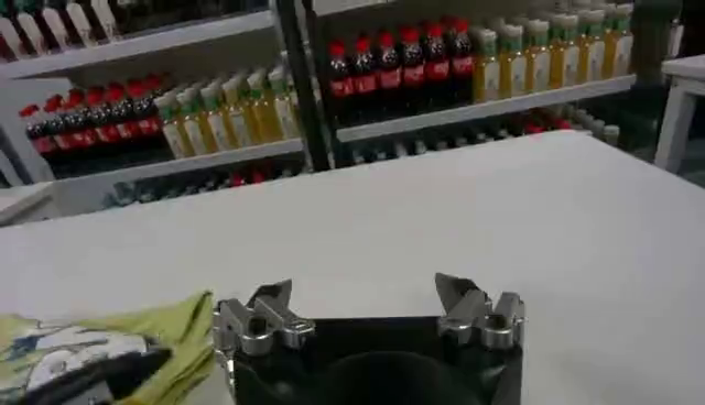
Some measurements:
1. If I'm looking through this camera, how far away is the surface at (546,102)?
Its depth is about 105.6 cm.
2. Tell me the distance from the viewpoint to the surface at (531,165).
Estimated at 52.5 cm.
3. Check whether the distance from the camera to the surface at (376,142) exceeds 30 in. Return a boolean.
True
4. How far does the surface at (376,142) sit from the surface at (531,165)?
I get 79.9 cm.
